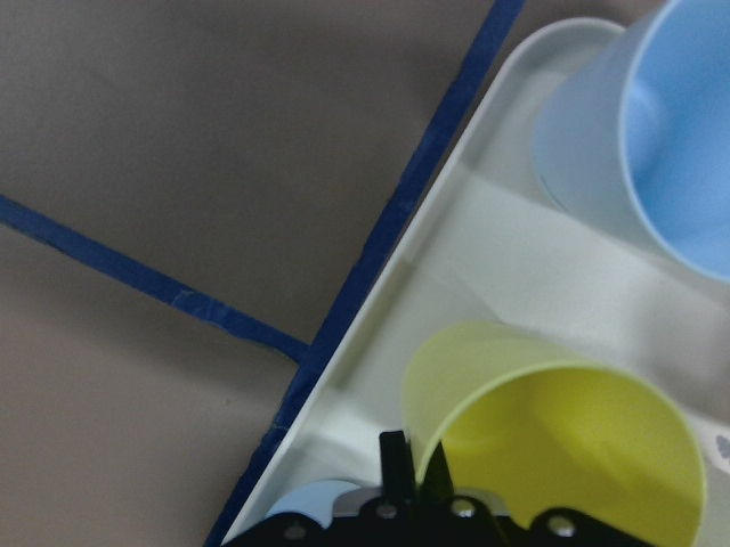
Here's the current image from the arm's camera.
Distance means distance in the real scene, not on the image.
Question: Between the spot at (673, 23) and the spot at (305, 393), what's the distance? Round it.
Answer: 18cm

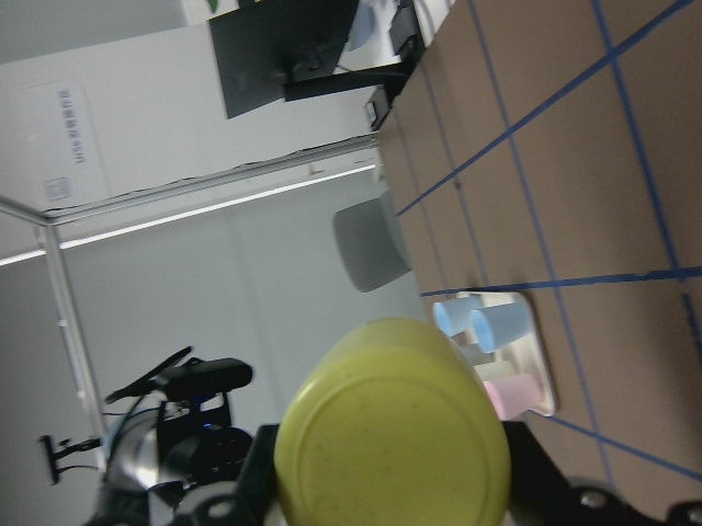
Question: Between the spot at (475, 82) and the spot at (669, 259), what's the distance? Round it.
Answer: 43cm

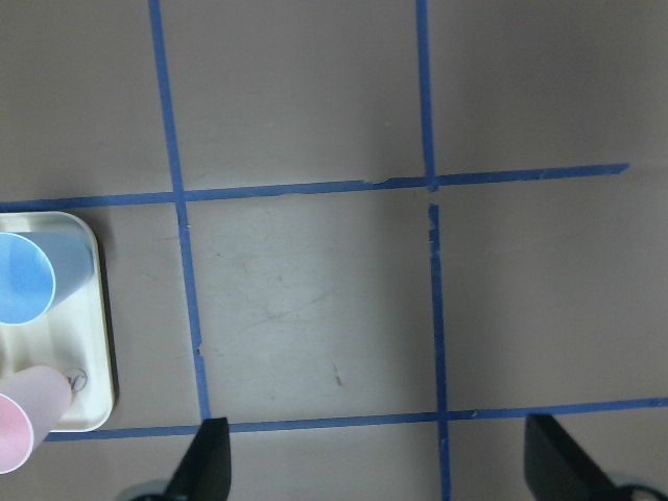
Question: Between the spot at (433, 314) and the spot at (534, 99), what's the distance? Round it.
Answer: 22cm

